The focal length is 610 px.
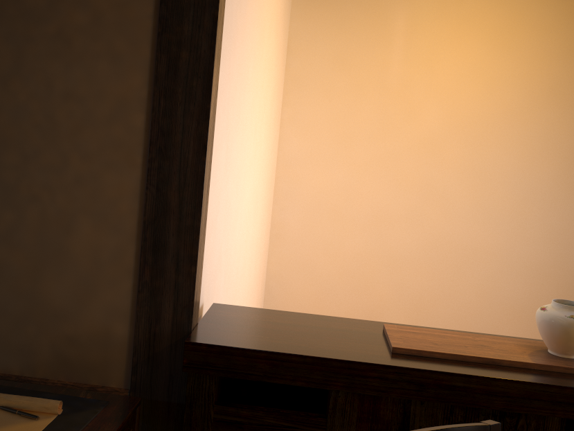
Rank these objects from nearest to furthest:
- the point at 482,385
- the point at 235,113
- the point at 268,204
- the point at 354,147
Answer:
the point at 482,385, the point at 235,113, the point at 268,204, the point at 354,147

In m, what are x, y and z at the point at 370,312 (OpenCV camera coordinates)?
(0.73, 0.86, 5.49)

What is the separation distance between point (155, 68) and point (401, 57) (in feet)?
12.4

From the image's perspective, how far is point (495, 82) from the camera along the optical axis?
524 cm

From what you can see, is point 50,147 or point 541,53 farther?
point 541,53

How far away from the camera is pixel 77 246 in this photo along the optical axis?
1.94 m

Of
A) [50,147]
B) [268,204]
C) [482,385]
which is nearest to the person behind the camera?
[482,385]

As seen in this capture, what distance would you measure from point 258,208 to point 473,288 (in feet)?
7.60

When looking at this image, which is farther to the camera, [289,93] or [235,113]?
[289,93]

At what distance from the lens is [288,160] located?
5.40m

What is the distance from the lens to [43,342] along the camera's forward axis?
198cm

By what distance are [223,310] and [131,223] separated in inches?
19.8

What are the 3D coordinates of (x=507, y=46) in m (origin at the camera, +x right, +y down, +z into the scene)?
(1.86, -1.43, 5.21)

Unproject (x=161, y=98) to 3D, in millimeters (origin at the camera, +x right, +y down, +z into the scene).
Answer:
(-385, -361, 1867)

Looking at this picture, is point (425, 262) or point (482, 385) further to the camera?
point (425, 262)

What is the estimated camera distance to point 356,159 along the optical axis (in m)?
5.37

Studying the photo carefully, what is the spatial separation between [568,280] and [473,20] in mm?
2363

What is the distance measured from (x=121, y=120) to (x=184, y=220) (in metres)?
0.37

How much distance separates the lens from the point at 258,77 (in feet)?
11.0

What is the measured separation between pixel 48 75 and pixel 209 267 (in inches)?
35.7

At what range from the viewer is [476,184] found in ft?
17.5

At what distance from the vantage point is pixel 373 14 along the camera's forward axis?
5244 mm

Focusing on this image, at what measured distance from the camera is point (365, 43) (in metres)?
5.27
